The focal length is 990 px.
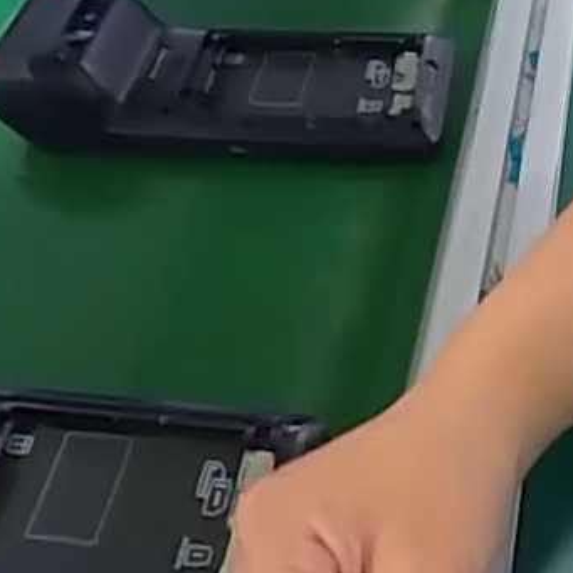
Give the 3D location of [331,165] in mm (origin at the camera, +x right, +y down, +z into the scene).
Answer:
(21, -56, 461)

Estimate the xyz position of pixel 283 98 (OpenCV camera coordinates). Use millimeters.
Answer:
(-2, -90, 471)

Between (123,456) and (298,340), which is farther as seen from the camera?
(298,340)

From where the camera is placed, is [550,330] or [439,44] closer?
[550,330]

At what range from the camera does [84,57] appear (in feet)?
1.532

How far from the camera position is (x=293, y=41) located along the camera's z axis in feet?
1.612

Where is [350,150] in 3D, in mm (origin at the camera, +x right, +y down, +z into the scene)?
(29, -62, 453)

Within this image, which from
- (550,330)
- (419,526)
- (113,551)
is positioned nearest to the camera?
(419,526)

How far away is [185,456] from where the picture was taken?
0.365 metres

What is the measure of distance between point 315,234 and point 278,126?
57 millimetres

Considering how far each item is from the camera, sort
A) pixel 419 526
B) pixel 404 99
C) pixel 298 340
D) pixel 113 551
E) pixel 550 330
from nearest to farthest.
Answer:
pixel 419 526 < pixel 550 330 < pixel 113 551 < pixel 404 99 < pixel 298 340

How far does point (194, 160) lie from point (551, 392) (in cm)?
23.9

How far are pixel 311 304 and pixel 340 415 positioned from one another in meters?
0.064

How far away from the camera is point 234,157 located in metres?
0.468

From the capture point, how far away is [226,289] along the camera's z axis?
20.11 inches

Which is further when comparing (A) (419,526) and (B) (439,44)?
(B) (439,44)

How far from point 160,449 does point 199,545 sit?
4.0 centimetres

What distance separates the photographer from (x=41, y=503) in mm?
362

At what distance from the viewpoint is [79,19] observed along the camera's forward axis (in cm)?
46.6

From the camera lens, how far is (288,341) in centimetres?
51.1

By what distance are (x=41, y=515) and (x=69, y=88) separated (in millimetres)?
200

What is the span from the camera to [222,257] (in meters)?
0.502

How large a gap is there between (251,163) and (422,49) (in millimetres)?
99
